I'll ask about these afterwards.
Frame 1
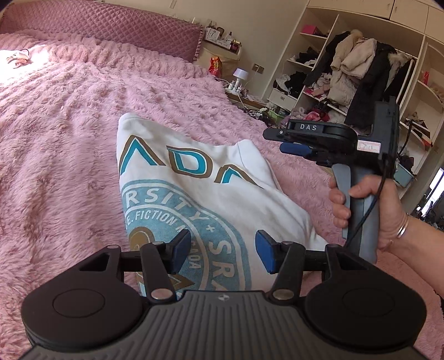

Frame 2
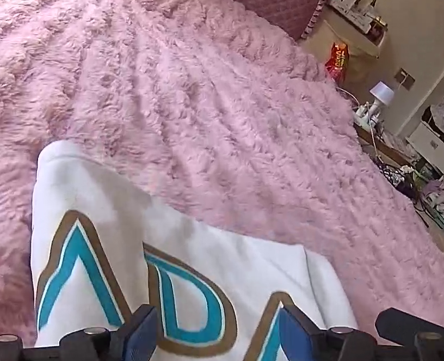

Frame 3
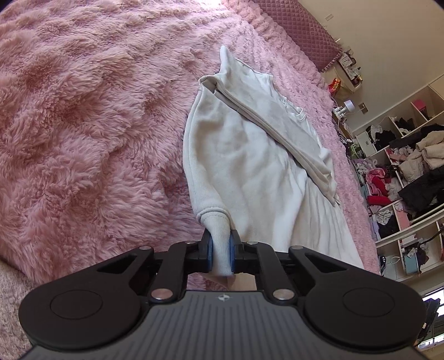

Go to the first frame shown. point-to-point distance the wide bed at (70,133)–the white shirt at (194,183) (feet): 0.8
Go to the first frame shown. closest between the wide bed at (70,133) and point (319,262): point (319,262)
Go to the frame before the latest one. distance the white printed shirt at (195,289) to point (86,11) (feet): 2.3
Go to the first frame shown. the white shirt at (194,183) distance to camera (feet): 0.8
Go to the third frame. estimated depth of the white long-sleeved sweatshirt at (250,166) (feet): 1.0
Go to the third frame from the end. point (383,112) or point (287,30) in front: point (383,112)
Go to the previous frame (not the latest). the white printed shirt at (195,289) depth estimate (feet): 0.9
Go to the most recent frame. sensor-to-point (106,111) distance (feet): 0.6
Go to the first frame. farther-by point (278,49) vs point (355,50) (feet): 2.3
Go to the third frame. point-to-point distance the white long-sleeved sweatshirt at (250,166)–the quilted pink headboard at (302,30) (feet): 6.4
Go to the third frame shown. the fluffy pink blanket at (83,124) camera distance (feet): 0.5
